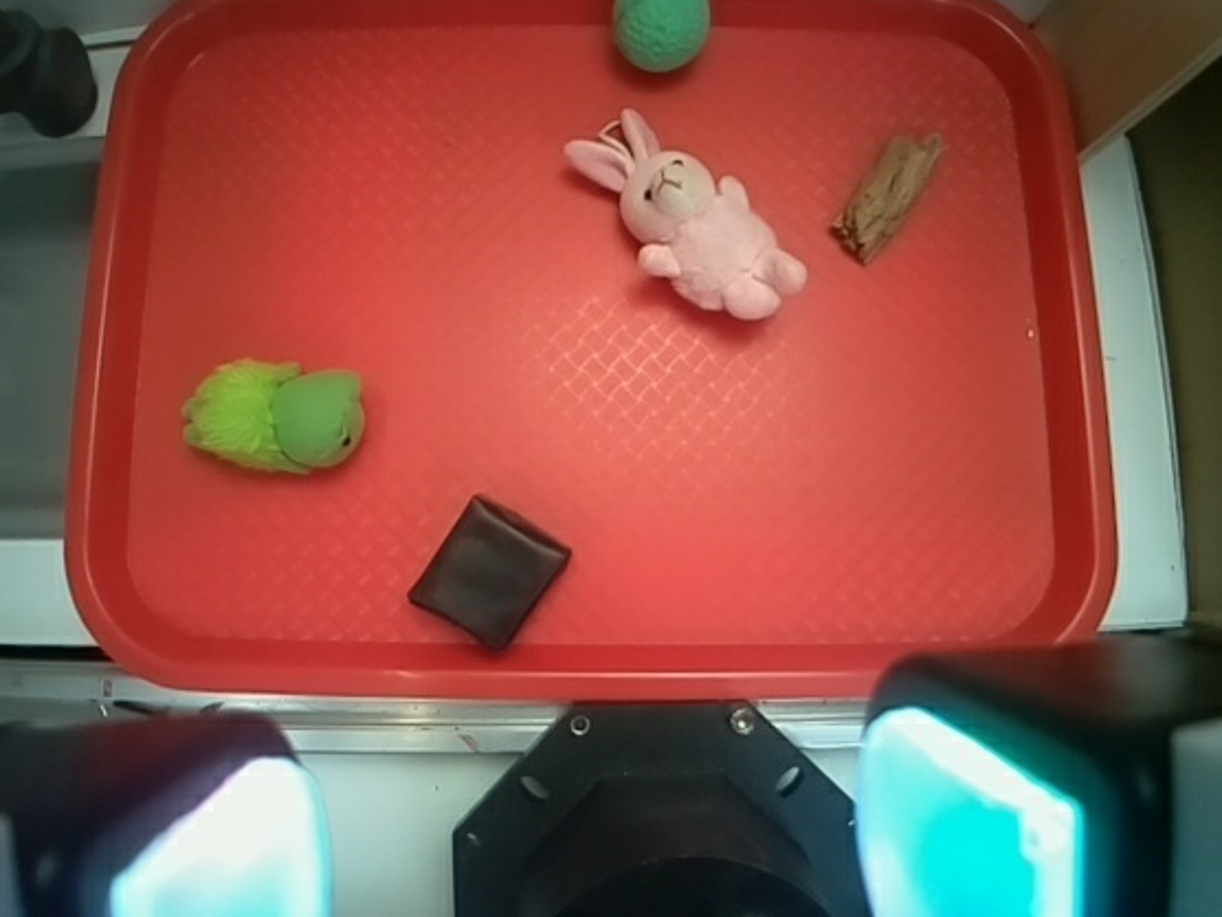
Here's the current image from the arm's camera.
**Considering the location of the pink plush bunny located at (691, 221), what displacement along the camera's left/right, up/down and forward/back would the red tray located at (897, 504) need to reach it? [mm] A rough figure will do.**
88 mm to the left; 110 mm up; 19 mm back

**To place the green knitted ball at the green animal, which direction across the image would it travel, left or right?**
left

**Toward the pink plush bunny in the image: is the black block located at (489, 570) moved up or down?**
up

